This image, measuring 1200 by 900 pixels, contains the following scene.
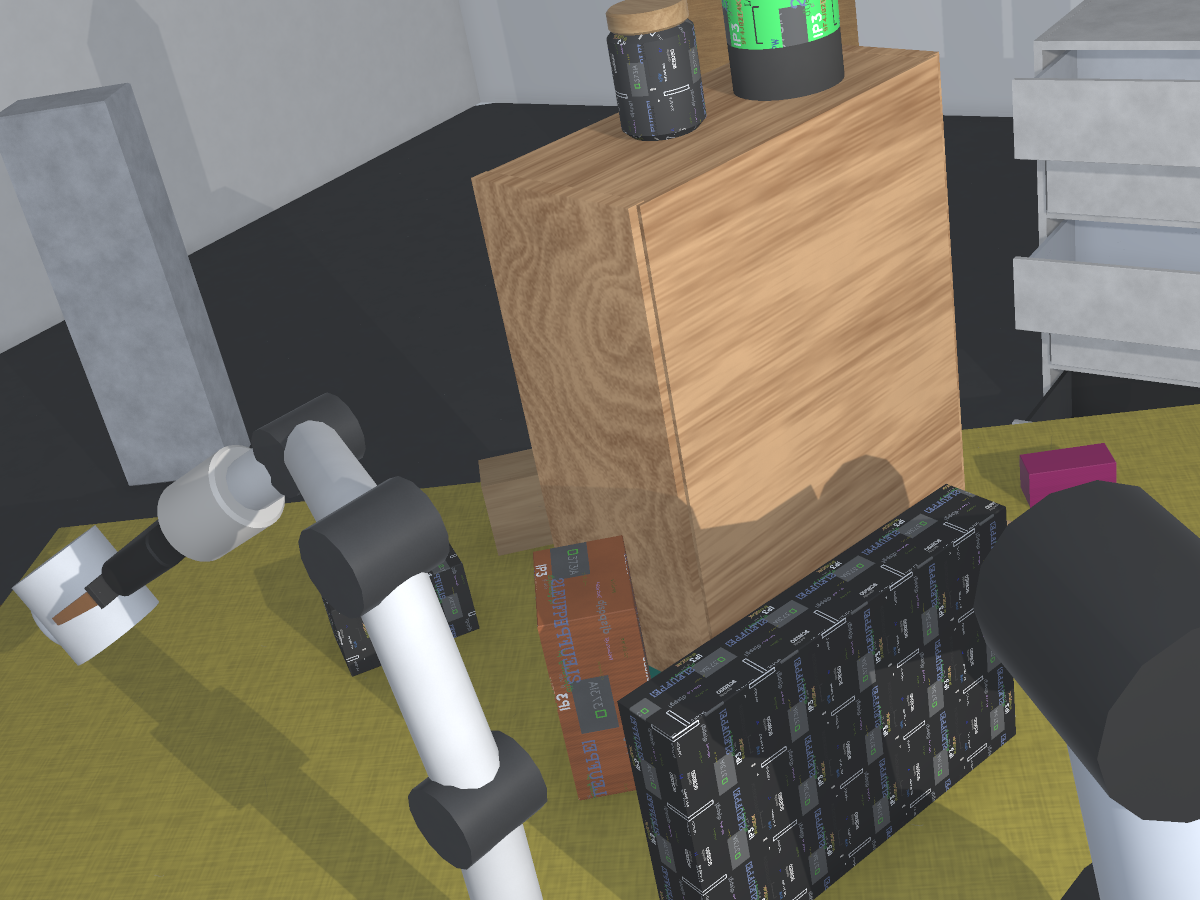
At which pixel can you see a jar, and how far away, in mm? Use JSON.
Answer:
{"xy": [655, 68], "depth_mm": 1041}

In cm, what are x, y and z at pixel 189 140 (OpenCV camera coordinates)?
(-129.2, -97.4, 455.2)

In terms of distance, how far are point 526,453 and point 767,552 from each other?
0.333 metres

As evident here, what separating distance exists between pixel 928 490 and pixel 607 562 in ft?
1.236

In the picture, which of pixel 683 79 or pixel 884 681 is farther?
pixel 683 79

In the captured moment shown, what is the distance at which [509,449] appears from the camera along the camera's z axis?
3.108 m

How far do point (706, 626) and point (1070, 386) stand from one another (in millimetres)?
1840

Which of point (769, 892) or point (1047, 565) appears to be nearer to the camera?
point (1047, 565)

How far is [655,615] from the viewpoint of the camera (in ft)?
3.814

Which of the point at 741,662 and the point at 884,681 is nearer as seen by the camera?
the point at 741,662

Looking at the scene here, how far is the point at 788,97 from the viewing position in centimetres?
110.7

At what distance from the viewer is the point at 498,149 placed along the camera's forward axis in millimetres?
5034

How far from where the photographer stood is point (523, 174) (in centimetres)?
106.0

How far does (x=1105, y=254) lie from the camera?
2.625 m

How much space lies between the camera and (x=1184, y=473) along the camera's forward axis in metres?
1.318

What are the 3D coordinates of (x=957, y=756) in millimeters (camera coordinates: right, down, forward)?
(251, 216, 1017)

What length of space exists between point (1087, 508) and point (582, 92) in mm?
4868

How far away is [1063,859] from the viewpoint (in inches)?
37.58
